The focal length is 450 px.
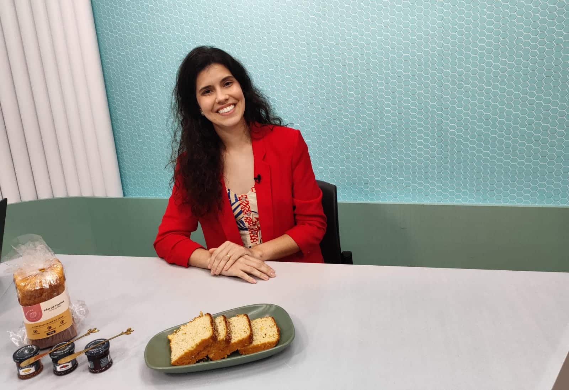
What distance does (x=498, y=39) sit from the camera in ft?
7.30

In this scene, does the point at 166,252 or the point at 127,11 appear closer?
the point at 166,252

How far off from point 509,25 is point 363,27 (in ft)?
2.30

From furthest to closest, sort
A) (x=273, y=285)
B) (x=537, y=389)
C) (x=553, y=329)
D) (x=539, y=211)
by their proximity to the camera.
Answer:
(x=539, y=211), (x=273, y=285), (x=553, y=329), (x=537, y=389)

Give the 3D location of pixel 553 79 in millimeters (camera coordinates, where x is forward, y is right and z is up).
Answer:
(2205, 1313, 563)

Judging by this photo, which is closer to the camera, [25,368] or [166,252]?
[25,368]

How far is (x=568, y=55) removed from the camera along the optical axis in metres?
2.15

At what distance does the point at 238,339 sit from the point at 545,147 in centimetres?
198

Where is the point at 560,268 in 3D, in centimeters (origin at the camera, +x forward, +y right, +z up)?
(239, 146, -39)

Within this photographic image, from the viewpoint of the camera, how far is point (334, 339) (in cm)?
111

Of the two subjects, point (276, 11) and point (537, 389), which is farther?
point (276, 11)

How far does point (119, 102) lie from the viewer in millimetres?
2838

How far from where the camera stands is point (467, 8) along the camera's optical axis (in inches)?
87.7

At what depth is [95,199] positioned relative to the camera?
294cm

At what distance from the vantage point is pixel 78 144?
2.80 metres

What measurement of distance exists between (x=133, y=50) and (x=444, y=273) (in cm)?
221

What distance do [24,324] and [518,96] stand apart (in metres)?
2.32

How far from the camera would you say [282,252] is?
5.66ft

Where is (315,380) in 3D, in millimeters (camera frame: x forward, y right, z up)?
(978, 67, -401)

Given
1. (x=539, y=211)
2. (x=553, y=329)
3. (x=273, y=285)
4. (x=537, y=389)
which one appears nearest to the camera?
(x=537, y=389)

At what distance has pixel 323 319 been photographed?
1198 mm

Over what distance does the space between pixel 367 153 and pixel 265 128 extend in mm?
840

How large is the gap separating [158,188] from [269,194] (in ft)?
4.54
